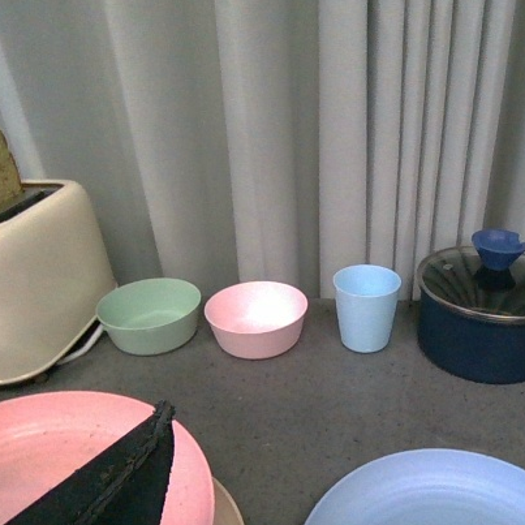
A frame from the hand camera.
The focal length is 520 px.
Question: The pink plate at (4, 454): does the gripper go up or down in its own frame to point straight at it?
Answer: down

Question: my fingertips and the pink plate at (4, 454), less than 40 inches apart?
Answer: yes

